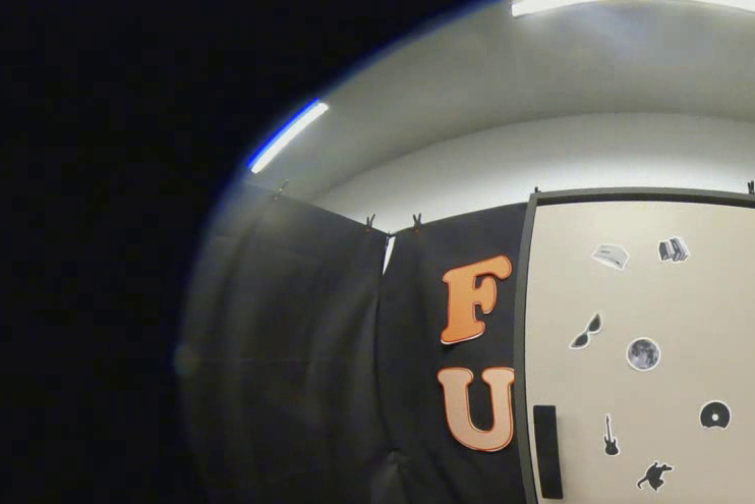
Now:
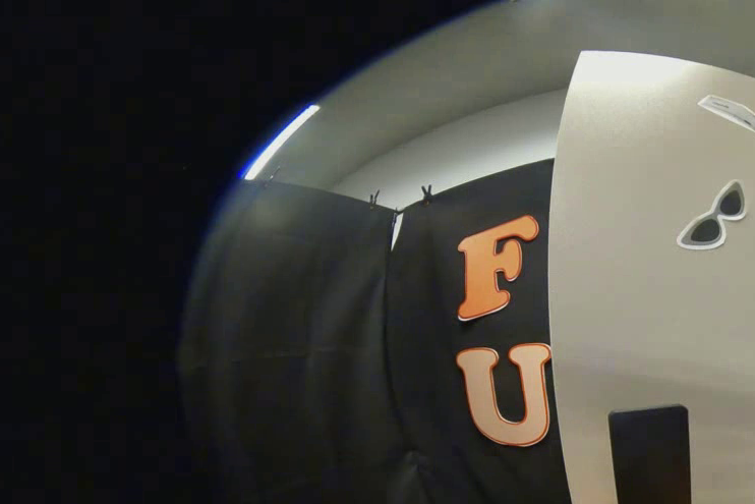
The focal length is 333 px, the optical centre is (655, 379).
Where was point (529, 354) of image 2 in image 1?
[498, 376]
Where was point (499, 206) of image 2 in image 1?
[478, 242]
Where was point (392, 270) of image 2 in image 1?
[384, 291]
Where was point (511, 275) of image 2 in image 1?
[486, 308]
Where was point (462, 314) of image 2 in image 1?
[444, 338]
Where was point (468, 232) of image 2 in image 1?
[452, 265]
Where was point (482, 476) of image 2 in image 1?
[454, 473]
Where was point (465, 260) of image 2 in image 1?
[448, 290]
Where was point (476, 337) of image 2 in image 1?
[455, 358]
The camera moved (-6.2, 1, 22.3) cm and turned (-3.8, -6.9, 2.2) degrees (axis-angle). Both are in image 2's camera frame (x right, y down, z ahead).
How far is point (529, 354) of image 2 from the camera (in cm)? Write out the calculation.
Match in image 1: (498, 376)
Lens distortion: too large to triangulate
Depth ~ 78.3 cm
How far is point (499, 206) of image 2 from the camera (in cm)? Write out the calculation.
Match in image 1: (478, 242)
Lens distortion: too large to triangulate
Depth ~ 76.8 cm
